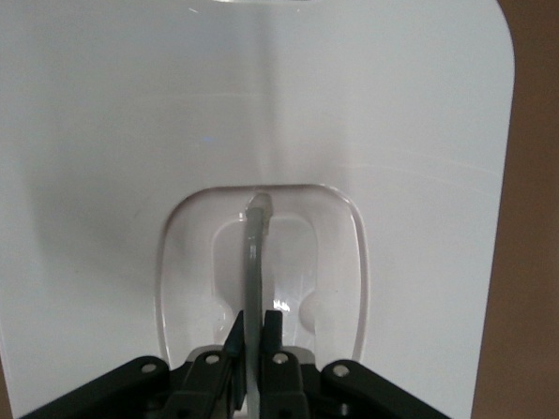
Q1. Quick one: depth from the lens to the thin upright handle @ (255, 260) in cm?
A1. Approx. 13.4 centimetres.

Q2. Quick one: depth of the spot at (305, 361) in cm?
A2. Approx. 13.1 centimetres.

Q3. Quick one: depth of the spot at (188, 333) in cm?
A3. Approx. 17.9 centimetres.

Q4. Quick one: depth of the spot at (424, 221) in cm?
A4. Approx. 17.5 centimetres.

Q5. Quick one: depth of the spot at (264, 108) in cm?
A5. Approx. 15.9 centimetres.

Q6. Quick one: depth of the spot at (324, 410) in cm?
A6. Approx. 10.8 centimetres.

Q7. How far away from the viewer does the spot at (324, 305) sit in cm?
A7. Approx. 18.4 centimetres.

